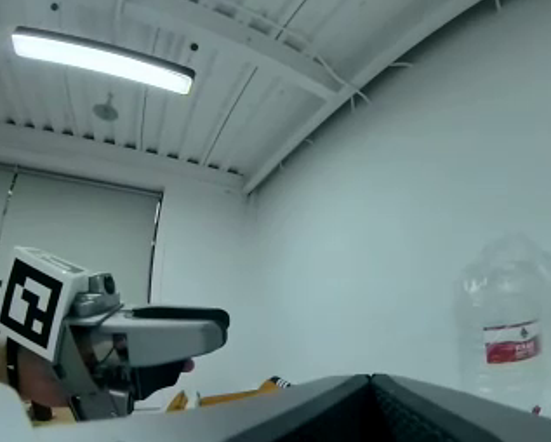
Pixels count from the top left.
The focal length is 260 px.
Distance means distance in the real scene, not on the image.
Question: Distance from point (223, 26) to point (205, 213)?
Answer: 2.07 metres

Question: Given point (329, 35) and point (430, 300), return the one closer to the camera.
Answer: point (430, 300)

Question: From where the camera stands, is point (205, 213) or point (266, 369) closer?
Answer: point (266, 369)

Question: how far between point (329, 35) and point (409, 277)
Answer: 1.56 metres

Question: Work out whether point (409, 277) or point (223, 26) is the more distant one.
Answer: point (223, 26)

